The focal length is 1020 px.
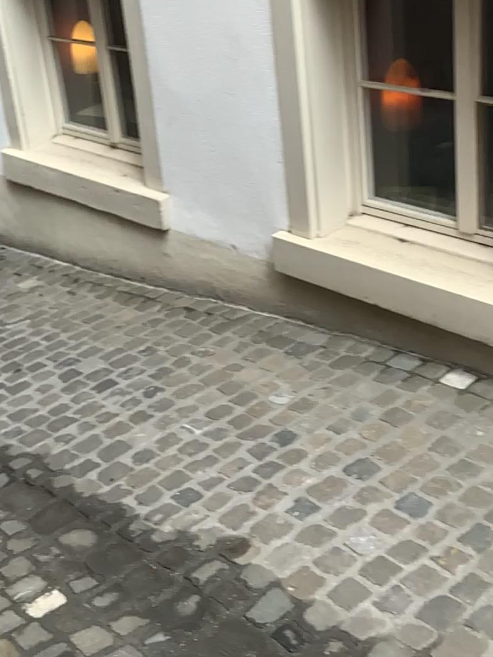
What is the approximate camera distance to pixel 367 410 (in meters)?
3.17

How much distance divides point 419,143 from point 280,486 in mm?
1752

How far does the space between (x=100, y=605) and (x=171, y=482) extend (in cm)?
55

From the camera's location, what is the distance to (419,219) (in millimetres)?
3666

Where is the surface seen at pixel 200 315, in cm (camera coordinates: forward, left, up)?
(413, 19, 5)

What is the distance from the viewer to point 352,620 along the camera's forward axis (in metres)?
2.36

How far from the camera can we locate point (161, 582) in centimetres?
256

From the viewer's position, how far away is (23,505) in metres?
3.00

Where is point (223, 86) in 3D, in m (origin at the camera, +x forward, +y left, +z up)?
(3.80, 0.09, 0.92)

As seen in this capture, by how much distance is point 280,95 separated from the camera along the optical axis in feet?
11.5

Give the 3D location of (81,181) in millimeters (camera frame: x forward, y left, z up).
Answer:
(4893, 800, 708)

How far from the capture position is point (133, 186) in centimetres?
453

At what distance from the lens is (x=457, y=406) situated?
310cm

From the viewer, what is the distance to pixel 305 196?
3617 mm
